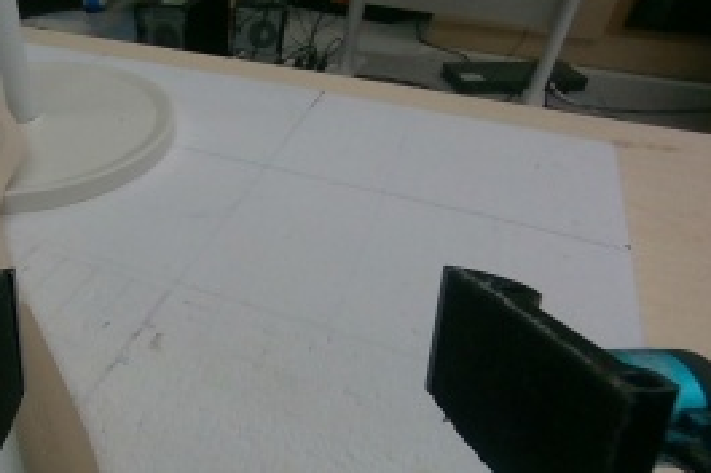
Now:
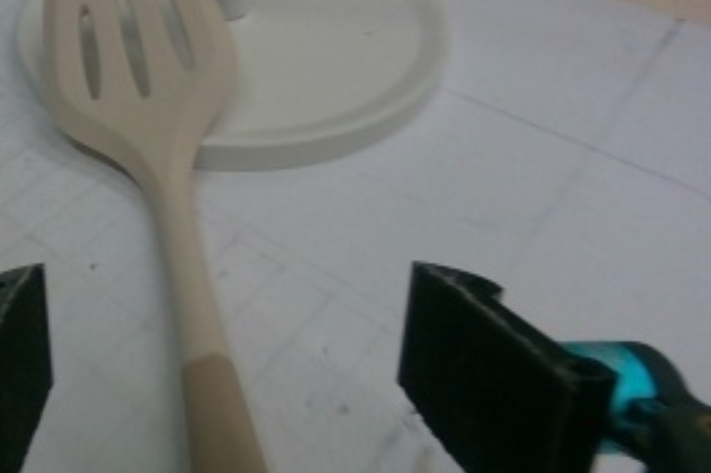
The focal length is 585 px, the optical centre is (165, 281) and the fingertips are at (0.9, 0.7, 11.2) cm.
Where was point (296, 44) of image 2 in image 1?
[70, 130]
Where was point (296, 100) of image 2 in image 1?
[70, 162]
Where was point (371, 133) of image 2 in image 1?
[123, 174]
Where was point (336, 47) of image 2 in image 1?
[98, 128]
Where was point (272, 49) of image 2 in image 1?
[53, 135]
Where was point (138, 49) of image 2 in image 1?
out of view
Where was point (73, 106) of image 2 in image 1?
out of view
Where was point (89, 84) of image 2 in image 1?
out of view
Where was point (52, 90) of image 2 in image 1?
out of view
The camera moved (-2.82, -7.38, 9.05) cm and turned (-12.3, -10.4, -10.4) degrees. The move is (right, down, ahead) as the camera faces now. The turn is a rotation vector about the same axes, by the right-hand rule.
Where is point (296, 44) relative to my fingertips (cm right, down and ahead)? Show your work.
In image 1: (70, 130)
Lens distortion: small
With the camera's turn undone = (70, 130) rotated by (12.3, 10.4, 10.4) degrees = (216, -18)
Parallax in x = 216 - 296 = -80 px
Pixels from centre = 216 - 165 = 51 px
Depth = (focal length * move right - pixels from centre * move ahead) / parallax = (585 * (-2.82) - 51 * 9.05) / (-80) = (-1649.7 - 461.55) / (-80) = -2111.25 / (-80) = 26.4 cm
Right of the camera = (x - centre x) * depth / focal length = (296 - 165) * 26.4 / 585 = 5.9 cm
Down from the camera = (y - centre y) * depth / focal length = (44 - 281) * 26.4 / 585 = -10.7 cm
Offset = (right, down, depth) - fingertips = (5.9, -10.7, 26.4) - (0.9, 0.7, 11.2) = (5.0, -11.4, 15.2) cm
Between the fingers? no
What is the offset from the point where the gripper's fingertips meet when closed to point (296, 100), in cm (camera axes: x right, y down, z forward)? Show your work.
In image 1: (70, 162)
Lens distortion: small
With the camera's turn undone = (70, 162) rotated by (12.3, 10.4, 10.4) degrees = (210, 19)
Parallax in x = 210 - 296 = -86 px
Pixels from centre = 210 - 165 = 45 px
Depth = (focal length * move right - pixels from centre * move ahead) / parallax = (585 * (-2.82) - 45 * 9.05) / (-86) = (-1649.7 - 407.25) / (-86) = -2056.95 / (-86) = 23.9 cm
Right of the camera = (x - centre x) * depth / focal length = (296 - 165) * 23.9 / 585 = 5.4 cm
Down from the camera = (y - centre y) * depth / focal length = (100 - 281) * 23.9 / 585 = -7.4 cm
Offset = (right, down, depth) - fingertips = (5.4, -7.4, 23.9) - (0.9, 0.7, 11.2) = (4.5, -8.1, 12.7) cm
Between the fingers? no
